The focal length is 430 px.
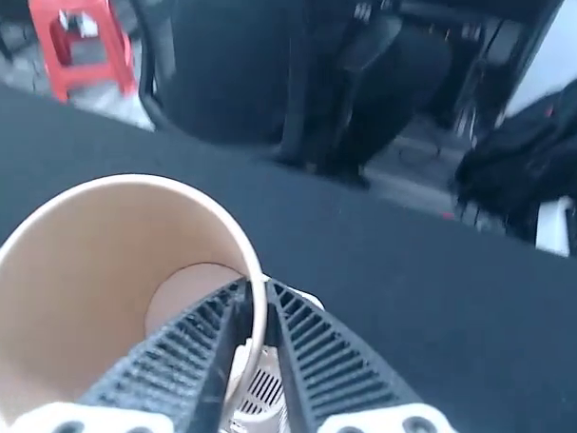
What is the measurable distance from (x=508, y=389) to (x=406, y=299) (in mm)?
107

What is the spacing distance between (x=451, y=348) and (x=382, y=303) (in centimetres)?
6.9

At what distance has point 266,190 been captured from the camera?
1.605 ft

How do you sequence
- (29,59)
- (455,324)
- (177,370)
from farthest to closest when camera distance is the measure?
(29,59)
(455,324)
(177,370)

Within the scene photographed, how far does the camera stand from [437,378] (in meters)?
0.368

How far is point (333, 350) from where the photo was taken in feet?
0.308

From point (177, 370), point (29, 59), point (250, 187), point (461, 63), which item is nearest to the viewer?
point (177, 370)

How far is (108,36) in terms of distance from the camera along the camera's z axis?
1.538 meters

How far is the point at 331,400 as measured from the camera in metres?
0.082

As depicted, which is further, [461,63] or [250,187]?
[461,63]

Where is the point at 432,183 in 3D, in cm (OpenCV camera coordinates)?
(35.8, -8.3, 107.7)

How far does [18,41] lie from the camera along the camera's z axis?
71.72 inches

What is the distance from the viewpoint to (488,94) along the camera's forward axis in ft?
3.526

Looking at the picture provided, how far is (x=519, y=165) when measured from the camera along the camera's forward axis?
0.876m

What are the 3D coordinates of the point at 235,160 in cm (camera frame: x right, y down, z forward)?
(-6.4, -6.8, 51.8)

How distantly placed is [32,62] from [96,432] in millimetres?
2057

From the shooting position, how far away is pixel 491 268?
16.79 inches

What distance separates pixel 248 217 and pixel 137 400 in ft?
1.280

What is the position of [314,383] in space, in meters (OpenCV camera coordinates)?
(0.005, 0.033, 0.086)

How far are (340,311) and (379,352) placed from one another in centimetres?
4.9

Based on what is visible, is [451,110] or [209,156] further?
[451,110]

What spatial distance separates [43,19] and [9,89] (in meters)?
1.111

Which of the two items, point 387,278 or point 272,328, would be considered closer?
point 272,328
